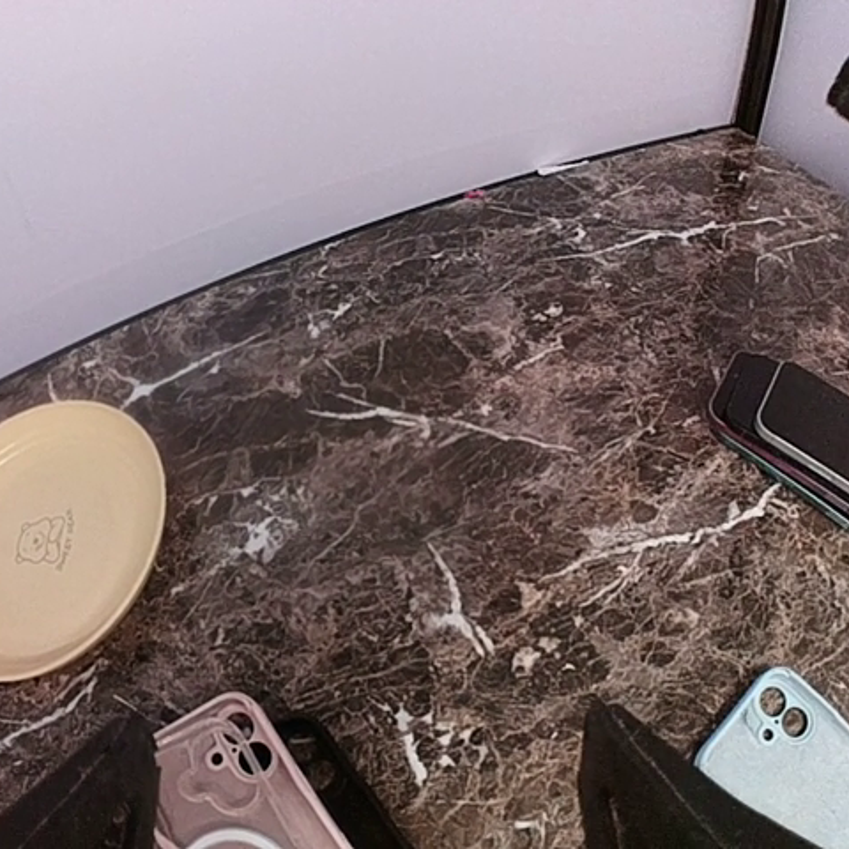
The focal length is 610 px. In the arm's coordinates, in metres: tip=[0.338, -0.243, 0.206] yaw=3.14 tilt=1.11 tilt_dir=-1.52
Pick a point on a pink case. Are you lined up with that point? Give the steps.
Pink case: pixel (237, 787)
Going straight down, the gripper lands at: (413, 811)
Gap right in the picture ~ -0.077 m
Gap up in the picture ~ 0.010 m
Picture right, in the arm's axes = (cos(yaw), sin(yaw)) = (cos(3.14), sin(3.14)) = (-1.000, 0.002)
Picture up, in the arm's axes = (-sin(yaw), cos(yaw)) = (-0.002, -1.000)
Move = gap right * picture right + gap up * picture up = -0.077 * (-1.000, 0.002) + 0.010 * (-0.002, -1.000) = (0.077, -0.010) m
Goal = tip + move = (0.338, -0.243) + (0.077, -0.010) = (0.415, -0.253) m
Length of the move = sqrt(0.077**2 + (-0.010)**2) = 0.078 m
Lined up (within 0.02 m)? 0.078 >= 0.02, so no
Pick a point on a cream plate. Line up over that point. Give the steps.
Cream plate: pixel (34, 540)
Going straight down, the gripper lands at: (413, 811)
Gap right in the picture ~ -0.235 m
Gap up in the picture ~ 0.154 m
Picture right, in the arm's axes = (cos(yaw), sin(yaw)) = (cos(3.14), sin(3.14)) = (-1.000, 0.002)
Picture up, in the arm's axes = (-sin(yaw), cos(yaw)) = (-0.002, -1.000)
Move = gap right * picture right + gap up * picture up = -0.235 * (-1.000, 0.002) + 0.154 * (-0.002, -1.000) = (0.235, -0.154) m
Goal = tip + move = (0.338, -0.243) + (0.235, -0.154) = (0.573, -0.397) m
Length of the move = sqrt(0.235**2 + (-0.154)**2) = 0.281 m
Lined up to begin with (within 0.02 m)? 0.281 >= 0.02, so no
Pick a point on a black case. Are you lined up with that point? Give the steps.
Black case: pixel (335, 779)
Going straight down, the gripper lands at: (413, 811)
Gap right in the picture ~ -0.036 m
Gap up in the picture ~ 0.017 m
Picture right, in the arm's axes = (cos(yaw), sin(yaw)) = (cos(3.14), sin(3.14)) = (-1.000, 0.002)
Picture up, in the arm's axes = (-sin(yaw), cos(yaw)) = (-0.002, -1.000)
Move = gap right * picture right + gap up * picture up = -0.036 * (-1.000, 0.002) + 0.017 * (-0.002, -1.000) = (0.036, -0.017) m
Goal = tip + move = (0.338, -0.243) + (0.036, -0.017) = (0.374, -0.260) m
Length of the move = sqrt(0.036**2 + (-0.017)**2) = 0.040 m
Lined up (within 0.02 m)? 0.040 >= 0.02, so no
